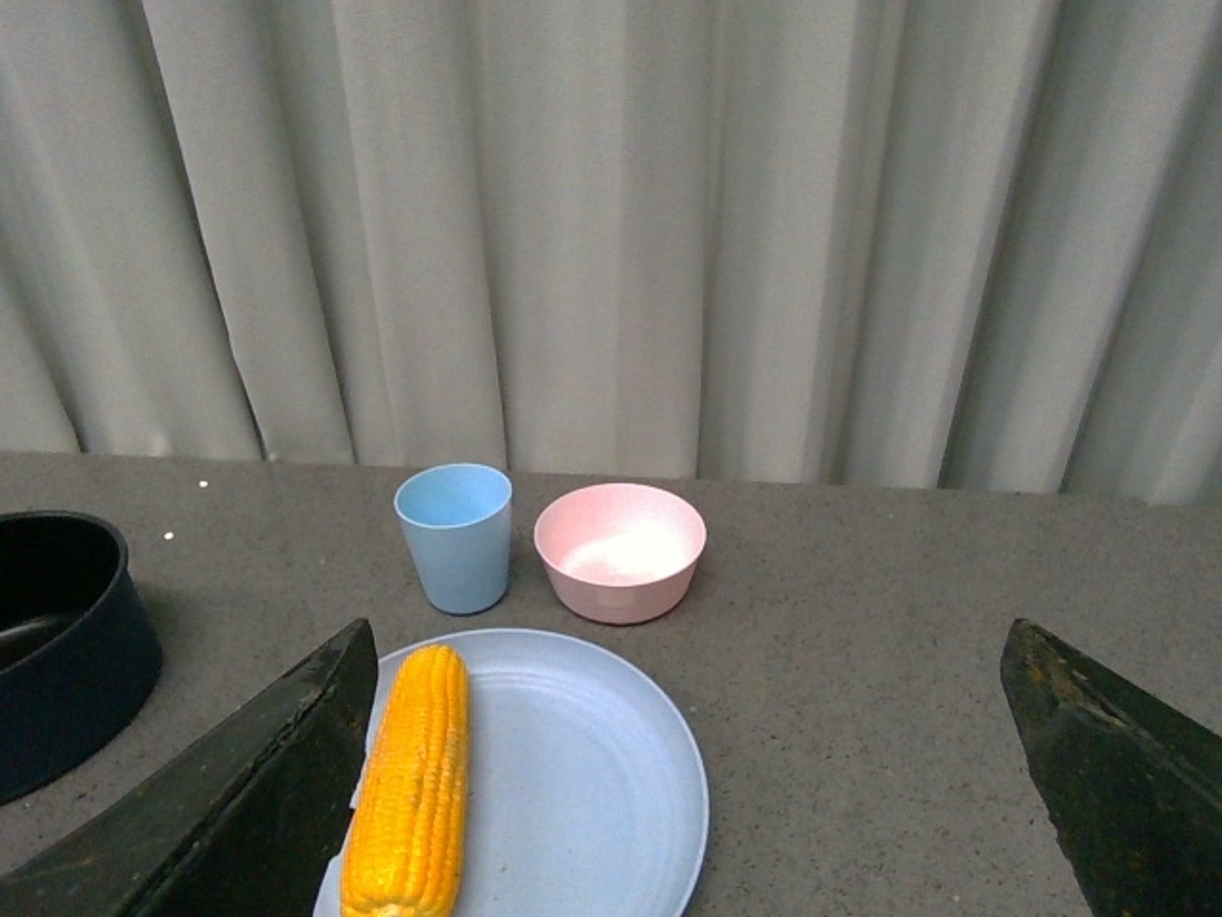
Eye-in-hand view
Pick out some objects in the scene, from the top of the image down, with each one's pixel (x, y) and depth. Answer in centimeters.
white curtain: [915, 243]; 59.1 cm
blue cup: [455, 520]; 54.6 cm
pink bowl: [611, 553]; 58.0 cm
black pot: [81, 654]; 40.4 cm
light blue plate: [589, 788]; 40.2 cm
yellow corn cob: [403, 856]; 31.8 cm

